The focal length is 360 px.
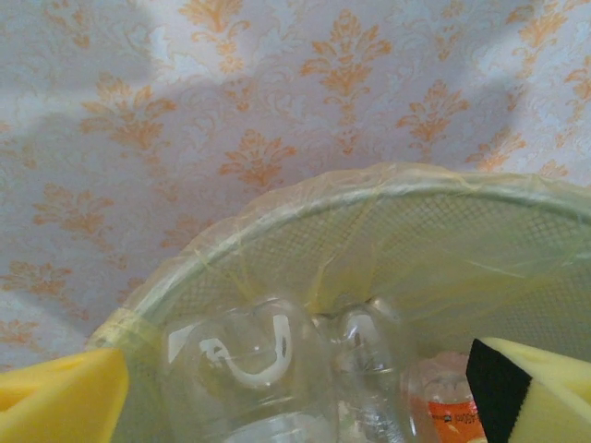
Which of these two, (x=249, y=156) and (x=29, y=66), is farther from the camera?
(x=249, y=156)

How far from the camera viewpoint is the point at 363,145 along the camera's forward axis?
289mm

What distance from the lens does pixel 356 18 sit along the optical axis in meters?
0.215

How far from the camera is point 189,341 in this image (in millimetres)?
157

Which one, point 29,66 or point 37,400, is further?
point 29,66

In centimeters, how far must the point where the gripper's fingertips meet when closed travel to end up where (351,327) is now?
12.2

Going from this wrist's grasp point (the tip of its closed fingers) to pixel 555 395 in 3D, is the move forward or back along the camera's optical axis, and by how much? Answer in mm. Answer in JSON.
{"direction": "back", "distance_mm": 32}

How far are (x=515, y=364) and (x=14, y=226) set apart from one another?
318mm

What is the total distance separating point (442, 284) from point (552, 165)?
0.904 ft

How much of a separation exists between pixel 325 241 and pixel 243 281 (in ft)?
0.140

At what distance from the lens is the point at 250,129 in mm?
254

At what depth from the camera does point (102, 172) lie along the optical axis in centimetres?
25.1

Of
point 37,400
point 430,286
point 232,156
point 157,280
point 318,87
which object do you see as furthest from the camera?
point 232,156

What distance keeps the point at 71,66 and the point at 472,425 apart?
298 mm

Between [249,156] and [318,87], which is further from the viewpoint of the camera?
[249,156]

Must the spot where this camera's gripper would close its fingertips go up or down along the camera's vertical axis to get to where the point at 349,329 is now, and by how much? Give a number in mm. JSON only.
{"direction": "down", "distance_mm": 27}

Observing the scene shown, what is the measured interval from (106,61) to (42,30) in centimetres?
3.0

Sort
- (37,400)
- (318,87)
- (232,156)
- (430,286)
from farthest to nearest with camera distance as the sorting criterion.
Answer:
(232,156) → (318,87) → (430,286) → (37,400)

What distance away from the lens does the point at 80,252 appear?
0.303 metres

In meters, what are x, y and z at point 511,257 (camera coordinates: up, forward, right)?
(-0.016, 0.164, 0.100)

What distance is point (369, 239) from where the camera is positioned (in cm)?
17.5

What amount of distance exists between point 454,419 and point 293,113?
215mm

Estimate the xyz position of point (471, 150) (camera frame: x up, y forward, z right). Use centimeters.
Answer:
(6.4, 32.4, 16.2)

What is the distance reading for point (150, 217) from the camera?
29.2 cm

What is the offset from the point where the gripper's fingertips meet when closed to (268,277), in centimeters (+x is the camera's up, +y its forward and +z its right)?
(0.9, 7.9, -1.2)

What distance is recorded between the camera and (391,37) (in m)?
0.228

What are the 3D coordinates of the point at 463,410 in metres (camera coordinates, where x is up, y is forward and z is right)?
(-0.107, 0.204, 0.098)
